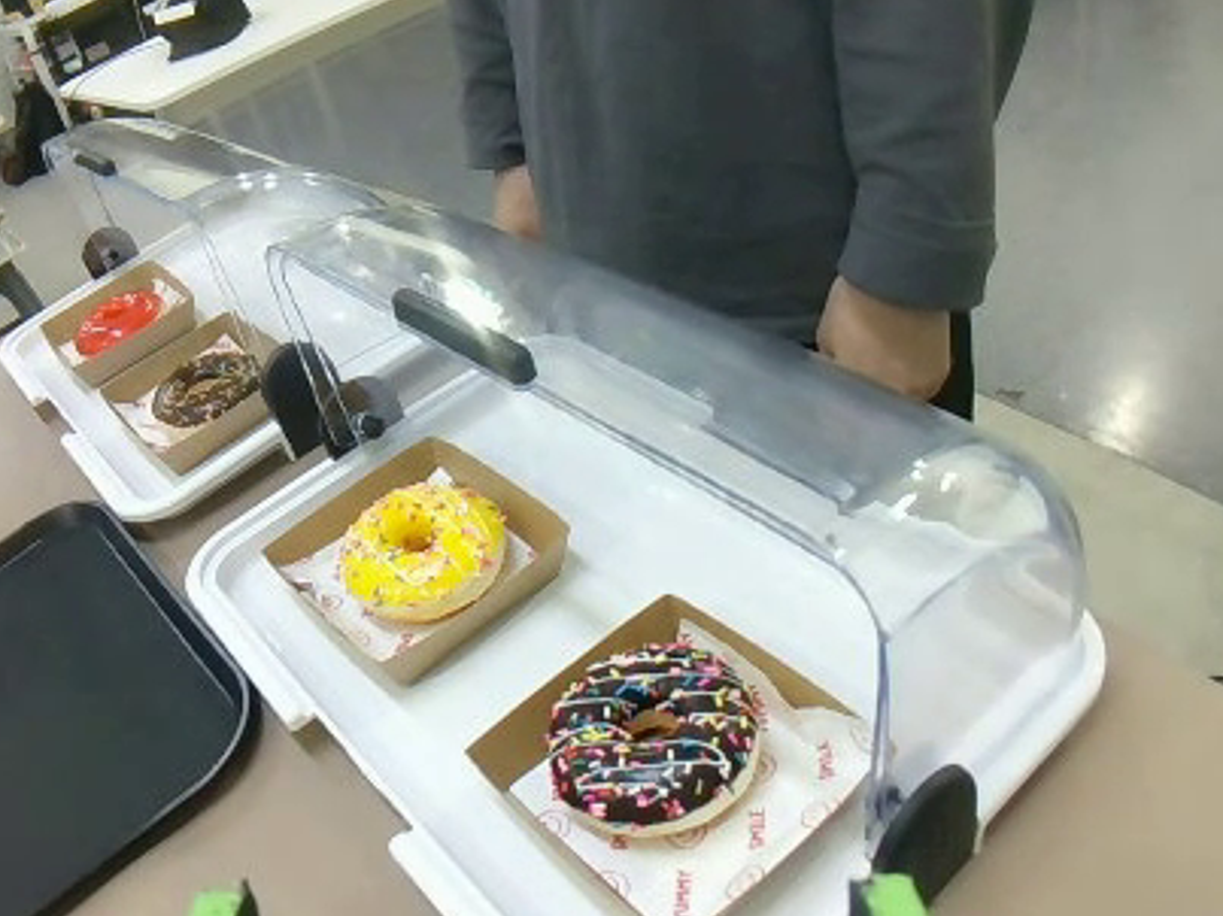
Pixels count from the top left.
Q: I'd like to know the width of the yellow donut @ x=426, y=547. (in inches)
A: 3.6 in
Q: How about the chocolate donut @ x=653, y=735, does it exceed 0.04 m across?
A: yes
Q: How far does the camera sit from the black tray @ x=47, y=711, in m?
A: 0.636 m
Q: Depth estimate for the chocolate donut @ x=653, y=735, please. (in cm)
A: 45.6 cm
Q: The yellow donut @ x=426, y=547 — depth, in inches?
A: 23.8 in
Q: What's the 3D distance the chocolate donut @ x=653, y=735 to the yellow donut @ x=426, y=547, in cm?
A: 20.0 cm
